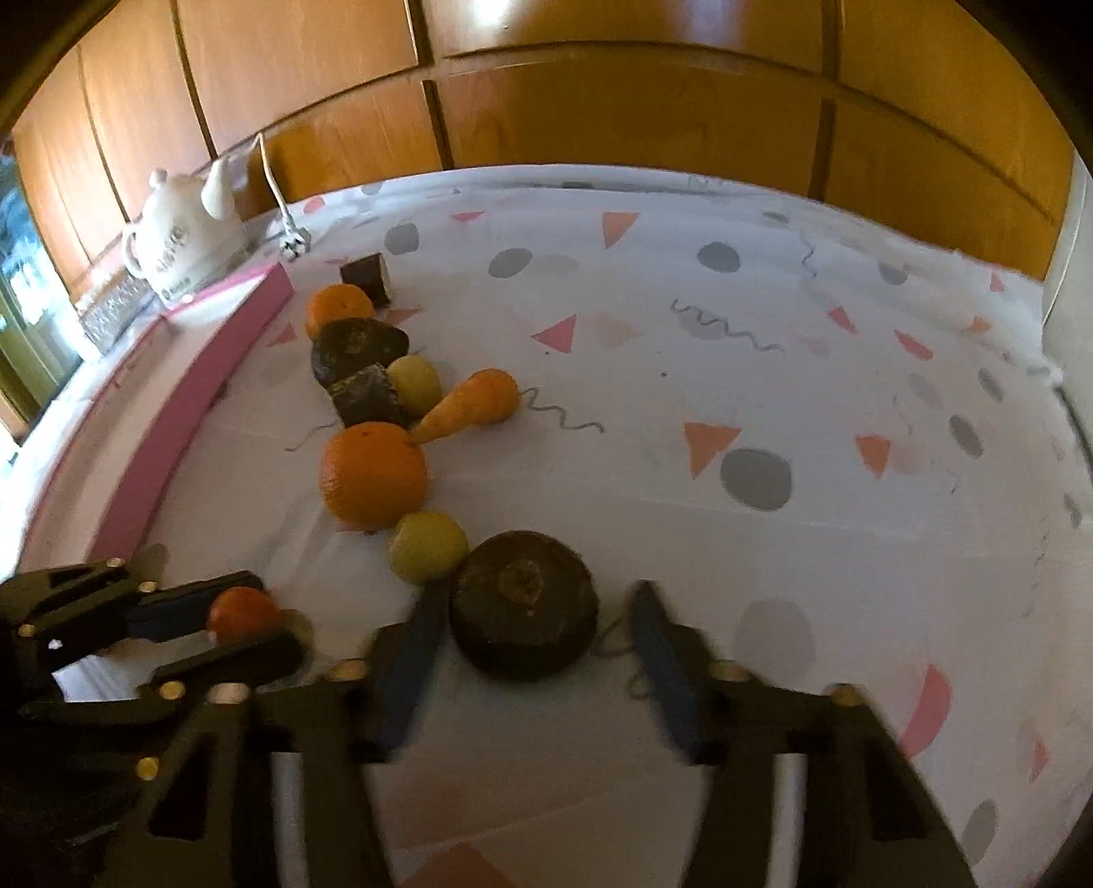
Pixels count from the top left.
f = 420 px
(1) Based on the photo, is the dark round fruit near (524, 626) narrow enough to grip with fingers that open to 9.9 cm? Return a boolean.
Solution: True
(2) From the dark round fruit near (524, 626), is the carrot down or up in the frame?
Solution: up
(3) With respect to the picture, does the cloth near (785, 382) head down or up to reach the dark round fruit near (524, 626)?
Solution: down
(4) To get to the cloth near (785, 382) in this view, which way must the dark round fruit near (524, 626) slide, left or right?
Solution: right
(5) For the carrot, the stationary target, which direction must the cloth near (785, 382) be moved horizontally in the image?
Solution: left
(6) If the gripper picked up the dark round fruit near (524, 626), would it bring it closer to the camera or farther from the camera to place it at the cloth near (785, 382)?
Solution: farther
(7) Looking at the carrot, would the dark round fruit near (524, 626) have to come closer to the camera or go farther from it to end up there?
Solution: farther
